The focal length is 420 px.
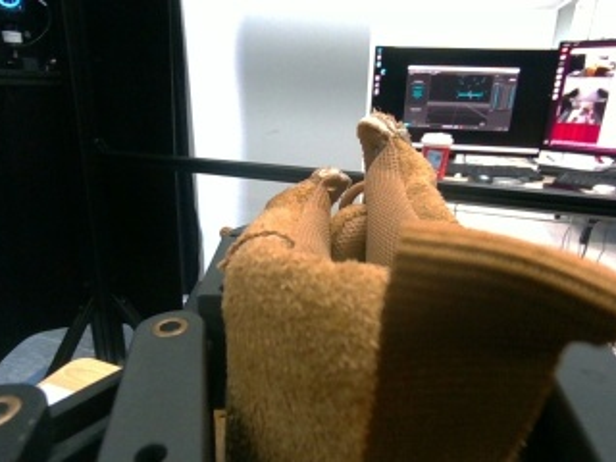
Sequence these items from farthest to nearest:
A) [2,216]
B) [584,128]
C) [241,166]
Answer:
[584,128] → [2,216] → [241,166]

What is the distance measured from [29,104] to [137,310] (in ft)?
2.57

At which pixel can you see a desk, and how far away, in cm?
(507, 195), 92.4 cm

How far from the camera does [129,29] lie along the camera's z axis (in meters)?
1.24

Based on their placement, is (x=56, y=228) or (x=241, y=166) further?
(x=56, y=228)

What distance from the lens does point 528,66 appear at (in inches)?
55.52

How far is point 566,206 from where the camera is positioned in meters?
0.89

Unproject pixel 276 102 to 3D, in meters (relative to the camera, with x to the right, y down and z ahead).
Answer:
(-0.123, -0.496, 1.619)

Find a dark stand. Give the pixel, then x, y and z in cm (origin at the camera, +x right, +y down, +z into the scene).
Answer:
(101, 193), at (-68.2, -12.4, 136.3)

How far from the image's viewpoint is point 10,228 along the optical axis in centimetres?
128.5

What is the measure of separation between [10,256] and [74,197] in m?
0.27

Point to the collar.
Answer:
(395,357)

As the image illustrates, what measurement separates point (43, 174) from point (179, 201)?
1.434 ft

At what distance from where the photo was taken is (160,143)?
4.371 feet

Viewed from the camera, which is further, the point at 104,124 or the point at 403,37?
the point at 403,37

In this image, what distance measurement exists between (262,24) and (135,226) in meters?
0.86

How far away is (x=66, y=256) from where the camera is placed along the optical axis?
1.48 m

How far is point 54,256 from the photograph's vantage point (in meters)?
1.44

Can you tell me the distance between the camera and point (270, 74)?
1.59m

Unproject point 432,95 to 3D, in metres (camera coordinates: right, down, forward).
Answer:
(0.440, -0.481, 1.485)
